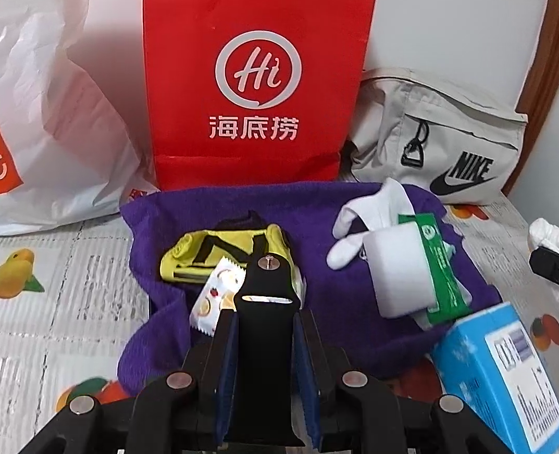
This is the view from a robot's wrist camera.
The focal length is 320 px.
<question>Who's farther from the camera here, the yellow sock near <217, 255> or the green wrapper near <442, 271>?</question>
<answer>Out of the yellow sock near <217, 255> and the green wrapper near <442, 271>, the one further from the camera is the green wrapper.</answer>
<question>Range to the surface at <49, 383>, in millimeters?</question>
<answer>The distance from the camera to the surface at <49, 383> is 186 millimeters.</answer>
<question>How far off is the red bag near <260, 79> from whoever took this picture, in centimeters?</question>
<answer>The distance between the lens and the red bag near <260, 79> is 29.7 centimeters.</answer>
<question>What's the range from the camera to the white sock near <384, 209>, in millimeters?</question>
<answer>In camera coordinates, the white sock near <384, 209> has a depth of 305 millimeters.</answer>
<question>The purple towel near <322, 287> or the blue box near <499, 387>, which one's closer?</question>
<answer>Between the blue box near <499, 387> and the purple towel near <322, 287>, the one more in the foreground is the blue box.</answer>
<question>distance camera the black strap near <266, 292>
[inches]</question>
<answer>The depth of the black strap near <266, 292> is 5.1 inches.</answer>
